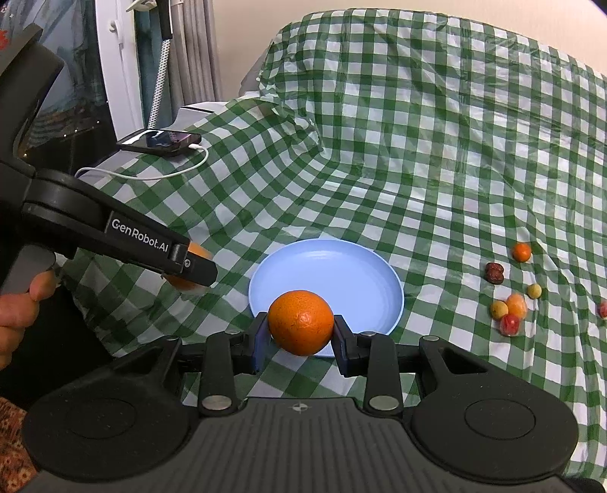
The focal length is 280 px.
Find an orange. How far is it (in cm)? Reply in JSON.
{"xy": [300, 319], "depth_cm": 12.4}
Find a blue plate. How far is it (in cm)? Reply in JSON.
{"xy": [359, 284], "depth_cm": 38.2}
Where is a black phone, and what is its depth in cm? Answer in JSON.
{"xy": [148, 141], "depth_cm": 39.5}
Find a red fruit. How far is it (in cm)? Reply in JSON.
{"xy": [511, 322], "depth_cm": 29.4}
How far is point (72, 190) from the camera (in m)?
0.08
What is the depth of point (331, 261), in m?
0.41
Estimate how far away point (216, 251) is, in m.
0.41
